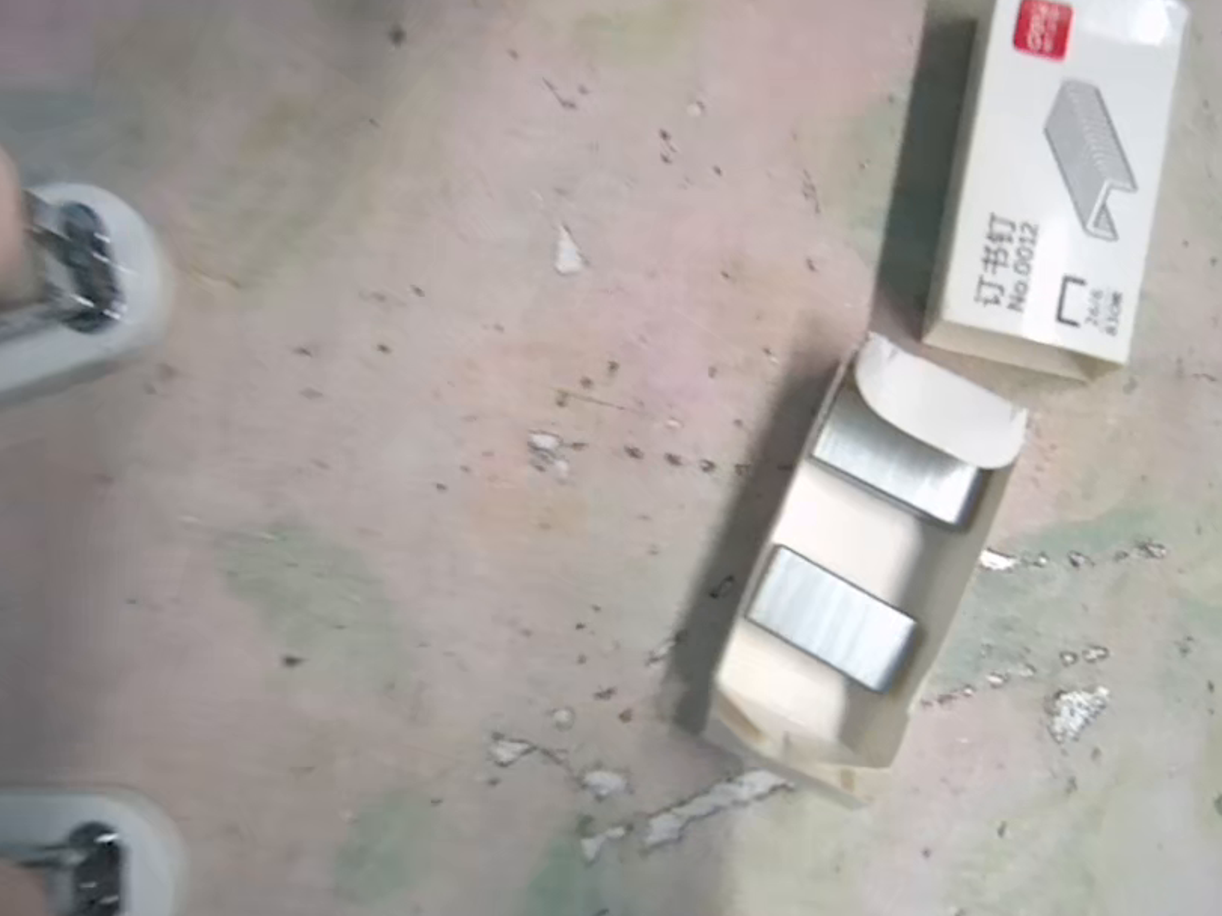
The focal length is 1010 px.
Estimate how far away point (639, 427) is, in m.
0.167
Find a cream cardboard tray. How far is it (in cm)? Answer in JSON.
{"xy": [868, 559], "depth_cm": 16.5}
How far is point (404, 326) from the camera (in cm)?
16.7
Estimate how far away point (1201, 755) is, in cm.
16.6
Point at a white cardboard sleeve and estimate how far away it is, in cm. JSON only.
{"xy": [1058, 157], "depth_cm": 15.4}
